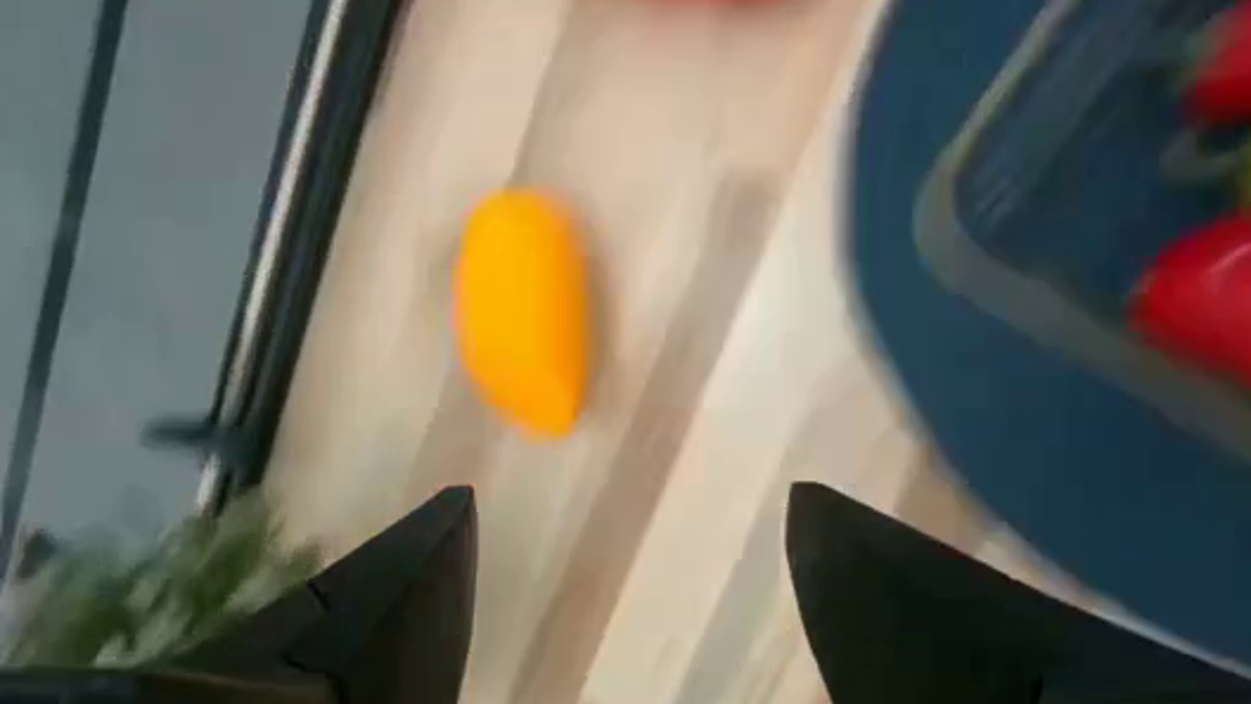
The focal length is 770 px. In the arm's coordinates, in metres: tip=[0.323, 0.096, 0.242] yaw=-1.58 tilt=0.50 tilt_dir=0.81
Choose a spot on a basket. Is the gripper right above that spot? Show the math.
Basket: pixel (1050, 209)
Going straight down, the gripper lands at: (797, 421)
Error right in the picture ≈ 0.098 m
Error up in the picture ≈ 0.085 m
Picture right, in the arm's axes = (cos(yaw), sin(yaw)) = (cos(-1.58), sin(-1.58)) = (-0.009, -1.000)
Picture up, in the arm's axes = (-sin(yaw), cos(yaw)) = (1.000, -0.009)
Move = error right × picture right + error up × picture up = 0.098 × (-0.009, -1.000) + 0.085 × (1.000, -0.009) = (0.084, -0.099) m
Target = tip + move = (0.323, 0.096) + (0.084, -0.099) = (0.407, -0.003) m
Distance to move = √(0.084² + (-0.099)²) = 0.130 m
Lined up (within 0.02 m)? 0.130 ≥ 0.02, so no
